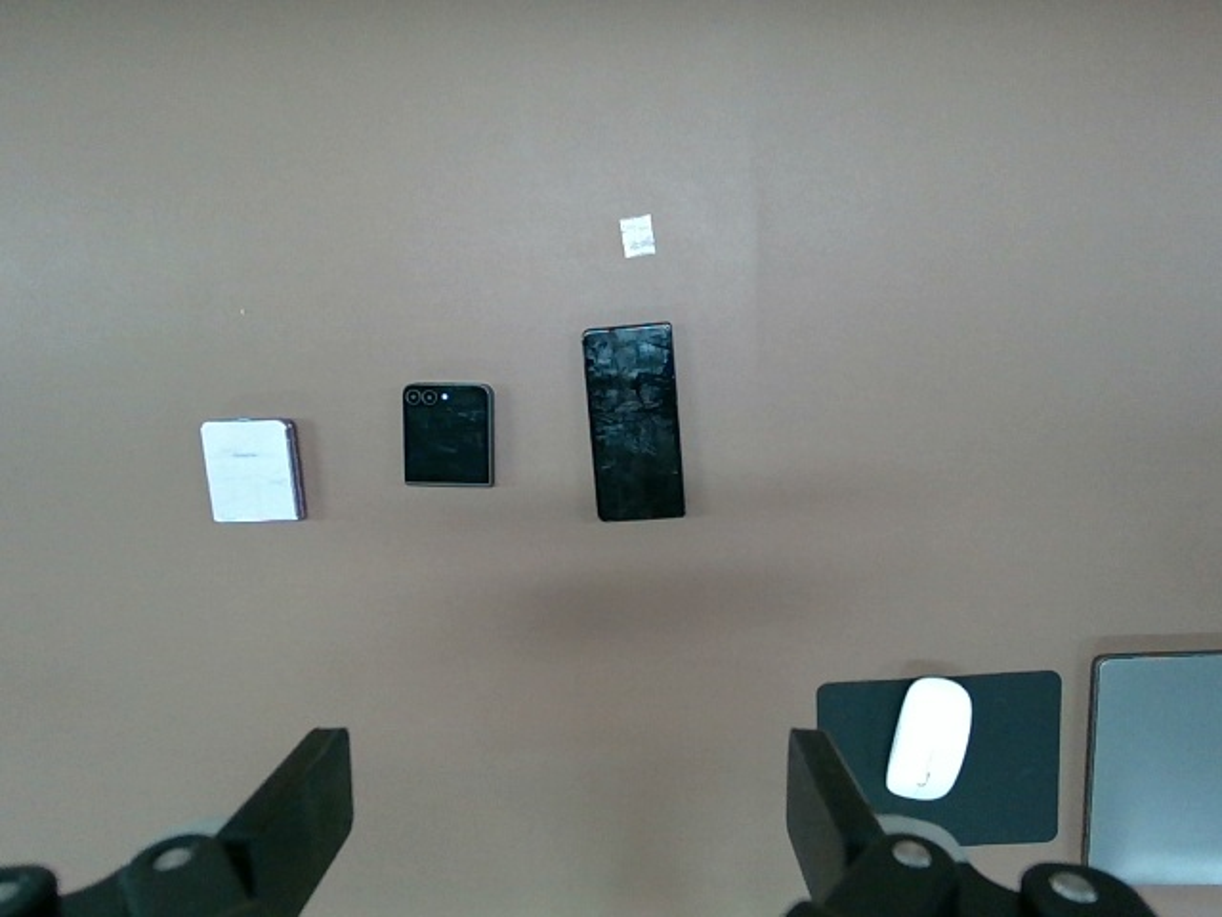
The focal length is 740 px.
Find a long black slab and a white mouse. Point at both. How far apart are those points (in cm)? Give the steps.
Long black slab: pixel (634, 423), depth ≈ 59.6 cm
White mouse: pixel (930, 738), depth ≈ 62.2 cm
Gap in the image plane ≈ 36.5 cm
Depth gap = 62.2 - 59.6 = 2.6 cm
Straight-line distance = sqrt(gap in the image plane^2 + depth gap^2) = sqrt(36.5^2 + 2.6^2) = 36.6 cm
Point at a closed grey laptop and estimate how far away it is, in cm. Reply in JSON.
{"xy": [1156, 767], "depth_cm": 62.9}
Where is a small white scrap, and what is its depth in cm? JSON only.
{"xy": [640, 237], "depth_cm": 57.6}
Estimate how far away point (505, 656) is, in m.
0.645
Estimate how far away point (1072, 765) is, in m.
0.639
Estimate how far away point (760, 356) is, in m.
0.588
